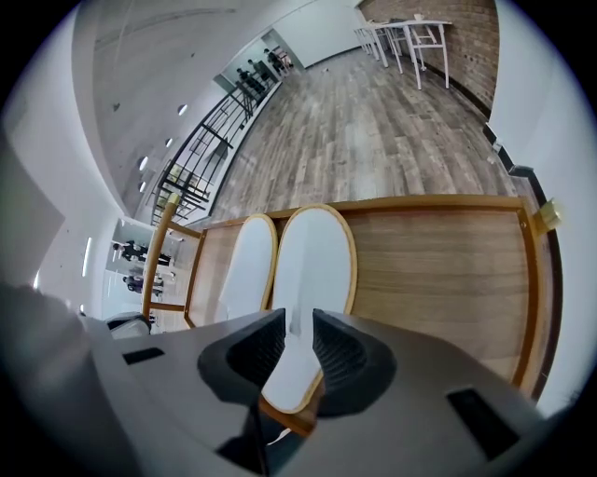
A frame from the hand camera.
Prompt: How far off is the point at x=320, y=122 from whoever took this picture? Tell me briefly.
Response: The distance from the camera to the point at x=320, y=122 is 54.0 inches.

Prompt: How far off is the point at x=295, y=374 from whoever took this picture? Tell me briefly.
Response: The distance from the camera to the point at x=295, y=374 is 5.0 inches.

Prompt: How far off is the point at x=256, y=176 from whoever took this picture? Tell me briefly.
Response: The distance from the camera to the point at x=256, y=176 is 68.1 inches.

